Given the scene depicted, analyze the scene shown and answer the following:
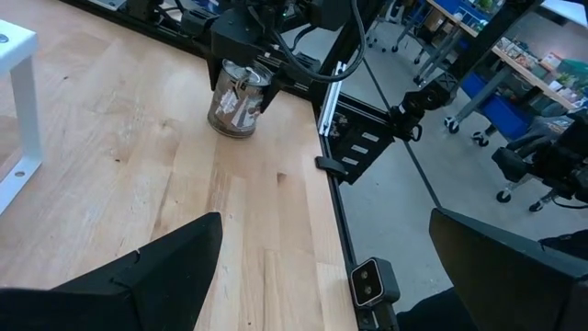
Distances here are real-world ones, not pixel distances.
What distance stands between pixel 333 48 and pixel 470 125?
157.41 inches

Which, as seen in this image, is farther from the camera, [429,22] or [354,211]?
[429,22]

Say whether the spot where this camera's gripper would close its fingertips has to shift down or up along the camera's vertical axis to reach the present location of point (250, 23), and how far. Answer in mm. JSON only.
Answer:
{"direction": "up", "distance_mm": 179}

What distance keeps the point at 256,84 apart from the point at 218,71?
2.46 inches

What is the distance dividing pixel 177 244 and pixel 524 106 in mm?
4151

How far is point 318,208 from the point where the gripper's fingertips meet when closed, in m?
0.322

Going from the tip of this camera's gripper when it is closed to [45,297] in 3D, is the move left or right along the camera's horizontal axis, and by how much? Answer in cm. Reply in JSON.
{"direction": "left", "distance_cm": 4.6}

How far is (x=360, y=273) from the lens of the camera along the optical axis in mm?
347

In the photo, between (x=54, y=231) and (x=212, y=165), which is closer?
(x=54, y=231)

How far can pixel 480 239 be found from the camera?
0.264 feet

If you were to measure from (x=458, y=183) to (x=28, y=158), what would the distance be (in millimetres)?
2933

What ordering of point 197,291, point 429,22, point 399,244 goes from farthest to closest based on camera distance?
1. point 429,22
2. point 399,244
3. point 197,291

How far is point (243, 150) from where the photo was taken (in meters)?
0.439

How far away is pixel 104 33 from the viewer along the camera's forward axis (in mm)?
472

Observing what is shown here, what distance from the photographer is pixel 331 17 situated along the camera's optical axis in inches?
12.34

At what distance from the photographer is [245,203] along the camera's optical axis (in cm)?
37.2

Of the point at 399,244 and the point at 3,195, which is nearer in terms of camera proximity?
the point at 3,195

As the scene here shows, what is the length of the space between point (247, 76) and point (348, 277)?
0.950ft

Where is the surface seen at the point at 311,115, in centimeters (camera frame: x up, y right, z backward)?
(10.9, 3.2, -60.7)

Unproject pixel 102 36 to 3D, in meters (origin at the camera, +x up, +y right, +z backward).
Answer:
(0.210, -0.307, -0.466)

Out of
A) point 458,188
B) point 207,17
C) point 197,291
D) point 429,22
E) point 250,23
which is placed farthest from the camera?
point 429,22

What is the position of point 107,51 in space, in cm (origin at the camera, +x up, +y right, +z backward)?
(17.8, -28.7, -44.6)

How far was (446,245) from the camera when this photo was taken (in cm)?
9.7

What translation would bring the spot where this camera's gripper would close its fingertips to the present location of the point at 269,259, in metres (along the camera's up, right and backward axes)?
(-0.083, -0.040, -0.223)

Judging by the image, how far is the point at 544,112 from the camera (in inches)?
121.51

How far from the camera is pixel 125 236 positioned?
0.908 feet

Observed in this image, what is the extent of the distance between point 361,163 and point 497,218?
2.379 m
